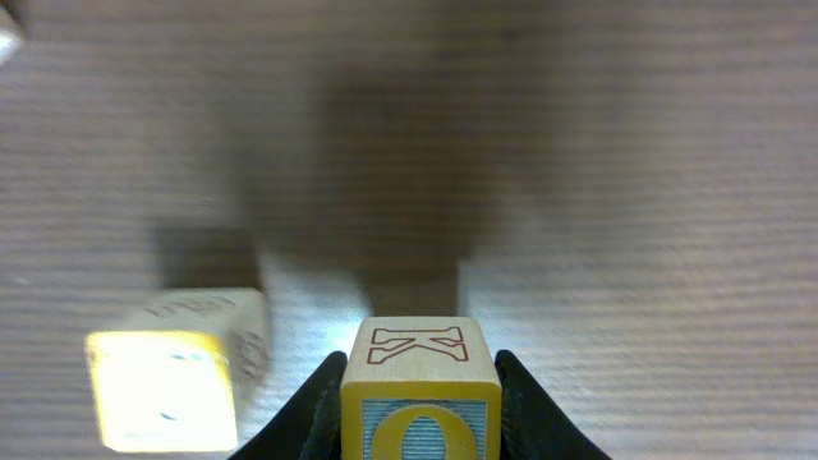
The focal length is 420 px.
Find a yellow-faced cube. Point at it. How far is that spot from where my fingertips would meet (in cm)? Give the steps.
Where the fingertips would meet: pixel (408, 377), depth ≈ 9.5 cm
Yellow-faced cube: pixel (422, 390), depth ≈ 7.2 cm
Forward = object depth - fingertip depth = 7.2 - 9.5 = -2.3 cm
Right of the fingertips ≈ 0.3 cm
Down from the fingertips ≈ -0.6 cm
Distance = √(forward² + right² + down²) = √((-2.3)² + 0.3² + (-0.6)²) = 2.4 cm
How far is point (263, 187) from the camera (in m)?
0.12
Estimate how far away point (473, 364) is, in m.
0.08
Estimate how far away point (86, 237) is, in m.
0.12
